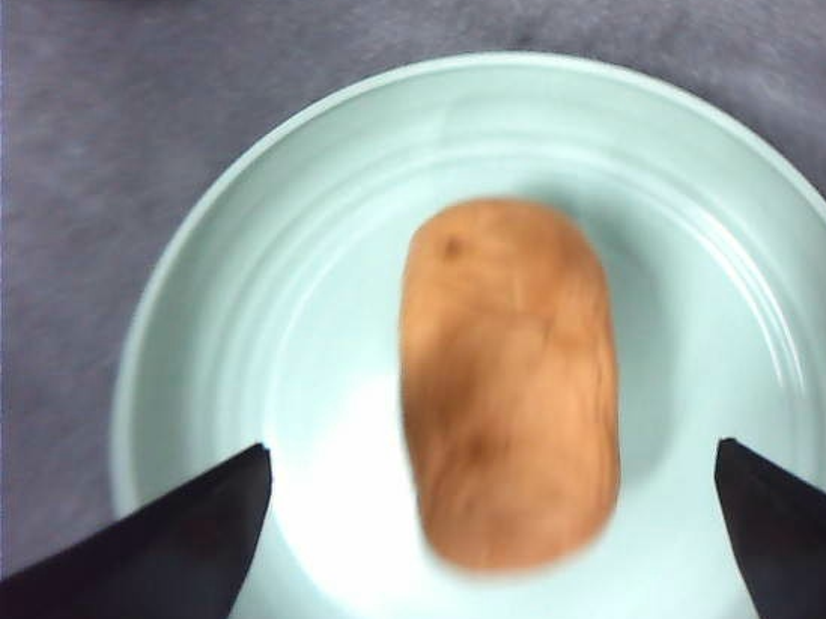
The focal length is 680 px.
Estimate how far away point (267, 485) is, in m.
0.123
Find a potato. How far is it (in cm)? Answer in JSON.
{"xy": [509, 386], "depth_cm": 14.2}
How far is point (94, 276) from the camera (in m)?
0.215
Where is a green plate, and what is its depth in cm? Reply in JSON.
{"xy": [757, 339], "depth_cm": 18.0}
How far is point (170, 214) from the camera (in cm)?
21.4
